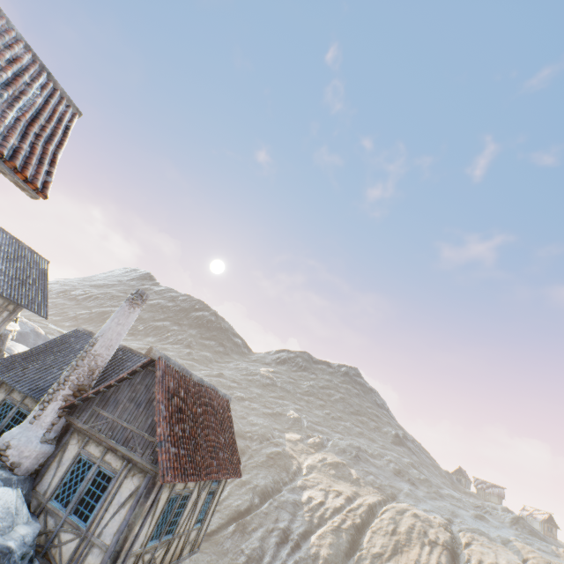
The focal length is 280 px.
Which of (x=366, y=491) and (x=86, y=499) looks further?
(x=366, y=491)

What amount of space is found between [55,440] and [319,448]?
5508 cm

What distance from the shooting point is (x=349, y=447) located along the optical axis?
58.0 meters

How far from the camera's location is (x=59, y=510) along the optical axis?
8211 millimetres

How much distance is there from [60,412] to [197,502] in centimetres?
606

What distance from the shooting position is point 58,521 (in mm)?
8094

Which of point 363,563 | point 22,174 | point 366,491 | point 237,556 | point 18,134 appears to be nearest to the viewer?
point 22,174

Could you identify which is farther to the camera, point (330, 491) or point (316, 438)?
point (316, 438)

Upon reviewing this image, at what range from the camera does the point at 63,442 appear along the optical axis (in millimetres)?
9250

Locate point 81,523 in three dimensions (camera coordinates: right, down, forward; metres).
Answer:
(-5.67, 6.82, 7.98)

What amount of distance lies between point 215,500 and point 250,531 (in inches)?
885

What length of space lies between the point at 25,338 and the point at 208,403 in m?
33.4

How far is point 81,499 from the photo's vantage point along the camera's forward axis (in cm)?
830

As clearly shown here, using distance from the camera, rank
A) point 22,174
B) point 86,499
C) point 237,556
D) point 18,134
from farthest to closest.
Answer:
point 237,556
point 86,499
point 18,134
point 22,174

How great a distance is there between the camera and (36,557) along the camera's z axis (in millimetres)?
7672

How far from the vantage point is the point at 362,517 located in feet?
117

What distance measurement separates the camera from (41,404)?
31.0 feet

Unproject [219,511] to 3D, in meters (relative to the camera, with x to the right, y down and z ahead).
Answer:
(-6.73, 24.85, 30.53)

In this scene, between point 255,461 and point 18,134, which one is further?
point 255,461

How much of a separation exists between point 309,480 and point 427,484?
3214 cm

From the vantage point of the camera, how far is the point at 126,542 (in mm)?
7566

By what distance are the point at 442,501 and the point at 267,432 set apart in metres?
33.9

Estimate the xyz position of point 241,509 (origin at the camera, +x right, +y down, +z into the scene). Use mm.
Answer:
(-4490, 25509, 31578)
